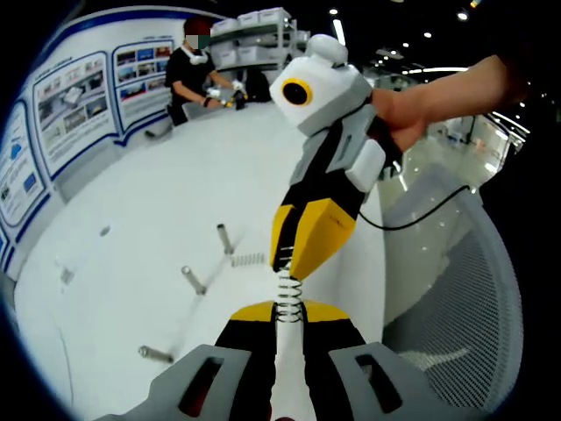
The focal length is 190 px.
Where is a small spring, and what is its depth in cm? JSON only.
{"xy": [258, 258], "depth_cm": 27.1}
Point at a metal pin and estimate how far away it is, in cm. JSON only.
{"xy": [199, 288], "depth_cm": 21.3}
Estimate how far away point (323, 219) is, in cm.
9.8
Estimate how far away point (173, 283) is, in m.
0.231
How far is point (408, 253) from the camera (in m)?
0.258
